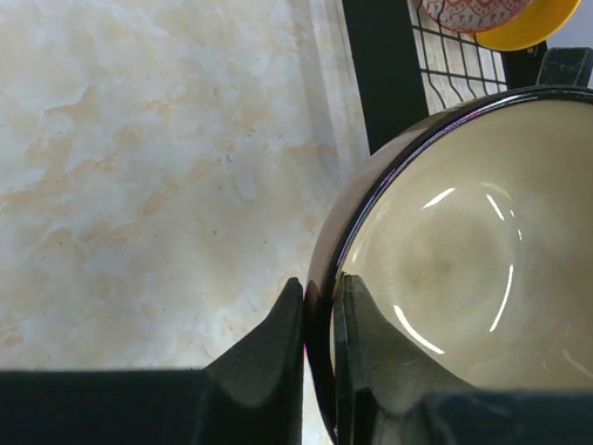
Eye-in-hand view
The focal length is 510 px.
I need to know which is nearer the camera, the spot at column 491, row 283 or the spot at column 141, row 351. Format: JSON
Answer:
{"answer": "spot at column 491, row 283"}
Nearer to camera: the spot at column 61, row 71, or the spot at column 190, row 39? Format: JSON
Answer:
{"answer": "spot at column 61, row 71"}
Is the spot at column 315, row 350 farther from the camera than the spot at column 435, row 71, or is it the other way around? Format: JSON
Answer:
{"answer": "spot at column 435, row 71"}
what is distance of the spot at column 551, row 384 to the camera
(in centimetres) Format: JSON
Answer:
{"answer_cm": 16.9}
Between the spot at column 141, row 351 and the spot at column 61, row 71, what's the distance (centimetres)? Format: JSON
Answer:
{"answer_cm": 13.7}
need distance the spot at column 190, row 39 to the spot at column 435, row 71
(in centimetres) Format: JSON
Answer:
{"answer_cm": 23.7}
